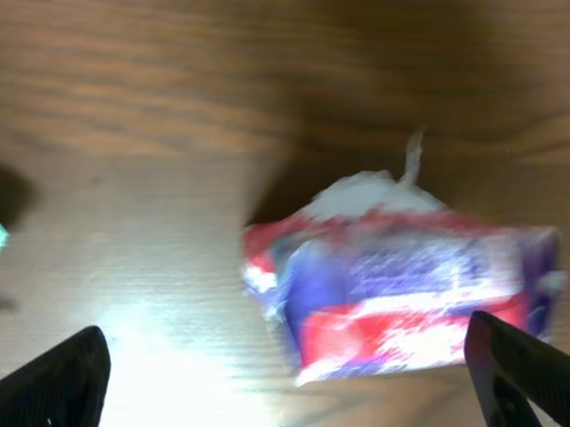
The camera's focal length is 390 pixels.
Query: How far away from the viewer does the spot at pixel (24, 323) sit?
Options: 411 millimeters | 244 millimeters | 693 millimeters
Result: 244 millimeters
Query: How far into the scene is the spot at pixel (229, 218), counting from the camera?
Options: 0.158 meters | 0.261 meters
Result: 0.261 meters
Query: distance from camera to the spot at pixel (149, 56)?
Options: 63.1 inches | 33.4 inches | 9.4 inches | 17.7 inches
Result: 9.4 inches
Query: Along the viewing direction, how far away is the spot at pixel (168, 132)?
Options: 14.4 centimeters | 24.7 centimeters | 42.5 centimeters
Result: 24.7 centimeters
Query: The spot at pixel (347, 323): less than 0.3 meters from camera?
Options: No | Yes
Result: Yes
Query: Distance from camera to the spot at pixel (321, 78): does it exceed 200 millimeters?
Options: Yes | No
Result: Yes
